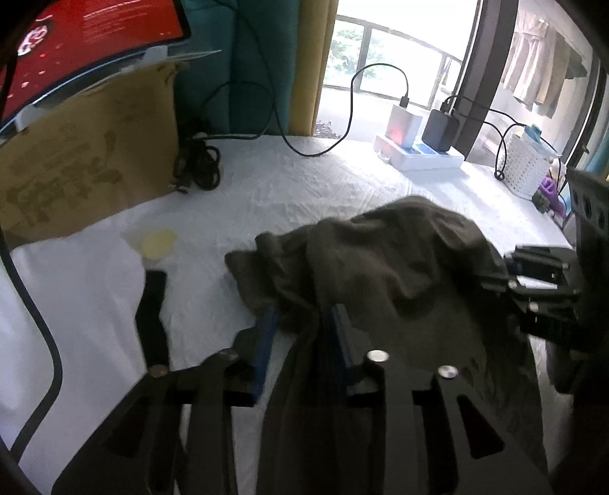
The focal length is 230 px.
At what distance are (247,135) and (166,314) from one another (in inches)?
10.63

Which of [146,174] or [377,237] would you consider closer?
[377,237]

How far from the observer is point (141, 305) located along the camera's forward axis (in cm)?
12.1

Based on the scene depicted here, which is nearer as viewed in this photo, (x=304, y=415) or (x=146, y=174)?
(x=304, y=415)

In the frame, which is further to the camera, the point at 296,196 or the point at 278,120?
the point at 278,120

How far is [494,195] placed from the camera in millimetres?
322

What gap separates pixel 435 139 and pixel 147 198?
16.41 inches

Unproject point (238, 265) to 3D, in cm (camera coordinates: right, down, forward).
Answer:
(-3.9, 0.9, 13.9)

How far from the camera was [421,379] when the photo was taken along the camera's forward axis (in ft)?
0.199

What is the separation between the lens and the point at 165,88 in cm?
13.2

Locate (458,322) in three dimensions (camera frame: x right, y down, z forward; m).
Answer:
(0.101, 0.046, 0.122)

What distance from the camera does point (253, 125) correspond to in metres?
0.297

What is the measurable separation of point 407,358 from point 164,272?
17.3 cm

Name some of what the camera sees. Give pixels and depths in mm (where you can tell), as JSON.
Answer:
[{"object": "basket", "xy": [525, 168]}, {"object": "cardboard box", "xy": [83, 159]}, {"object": "dark garment", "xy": [399, 266], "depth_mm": 142}, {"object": "white bed", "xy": [305, 183], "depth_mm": 246}, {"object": "coiled cable", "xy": [201, 168]}]

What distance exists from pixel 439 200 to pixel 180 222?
0.310m

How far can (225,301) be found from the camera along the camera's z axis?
152mm

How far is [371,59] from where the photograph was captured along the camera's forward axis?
136.0 centimetres

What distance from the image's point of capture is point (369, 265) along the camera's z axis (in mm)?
134
